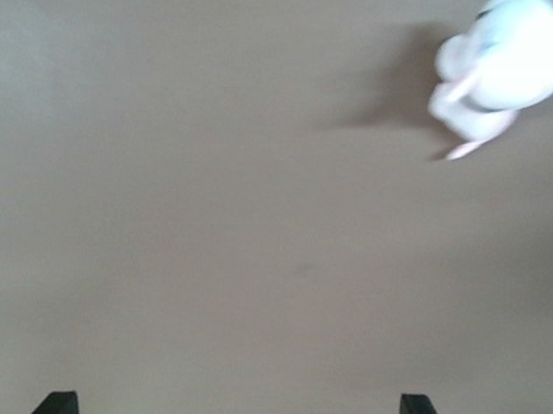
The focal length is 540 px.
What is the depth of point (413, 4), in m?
0.617
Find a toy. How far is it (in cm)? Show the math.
Position in the image: (518, 51)
Edge pixels: (476, 20), (535, 102)
Span in pixels = √((535 − 476)² + (102 − 20)²) = 101 px
Physical span ≈ 9.4 cm
Depth = focal length × physical span ÷ span in pixels = 540 × 9.4 ÷ 101 = 50.3 cm
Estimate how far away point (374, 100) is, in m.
0.639
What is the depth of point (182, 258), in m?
0.672
